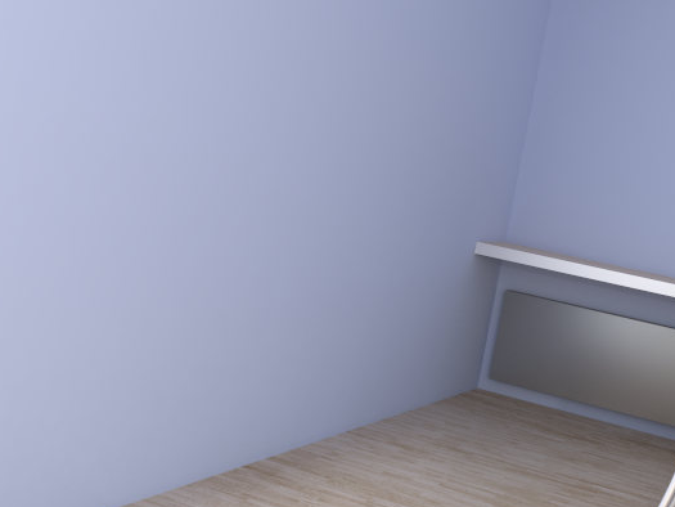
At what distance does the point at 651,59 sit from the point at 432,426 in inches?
90.3

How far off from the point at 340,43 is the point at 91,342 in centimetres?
153

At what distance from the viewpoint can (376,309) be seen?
4.97 metres

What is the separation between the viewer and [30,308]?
3.07 metres

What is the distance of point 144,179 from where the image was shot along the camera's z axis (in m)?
3.37

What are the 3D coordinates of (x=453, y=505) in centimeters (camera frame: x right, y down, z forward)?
(42, 92, 415)

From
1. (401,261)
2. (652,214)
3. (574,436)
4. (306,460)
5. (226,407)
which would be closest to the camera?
(226,407)

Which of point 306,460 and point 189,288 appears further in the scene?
point 306,460

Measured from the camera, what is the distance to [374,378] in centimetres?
511

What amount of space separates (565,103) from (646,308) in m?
1.20

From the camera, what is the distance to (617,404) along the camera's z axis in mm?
5941

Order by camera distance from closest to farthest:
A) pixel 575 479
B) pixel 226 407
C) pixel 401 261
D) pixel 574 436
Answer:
pixel 226 407
pixel 575 479
pixel 401 261
pixel 574 436

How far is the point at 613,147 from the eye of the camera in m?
6.02

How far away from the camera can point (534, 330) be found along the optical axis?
6.16m

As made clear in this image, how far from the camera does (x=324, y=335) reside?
459 centimetres

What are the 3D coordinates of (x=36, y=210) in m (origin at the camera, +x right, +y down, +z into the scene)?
(-0.76, -0.11, 3.02)

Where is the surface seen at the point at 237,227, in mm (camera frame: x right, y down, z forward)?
(-330, -88, 3858)

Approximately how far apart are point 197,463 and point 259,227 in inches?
32.7

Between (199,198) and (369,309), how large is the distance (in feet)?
4.77

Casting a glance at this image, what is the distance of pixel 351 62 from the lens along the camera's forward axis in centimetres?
432

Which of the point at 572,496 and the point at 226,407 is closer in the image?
the point at 226,407

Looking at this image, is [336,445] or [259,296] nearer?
[259,296]

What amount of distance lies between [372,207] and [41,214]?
192 cm
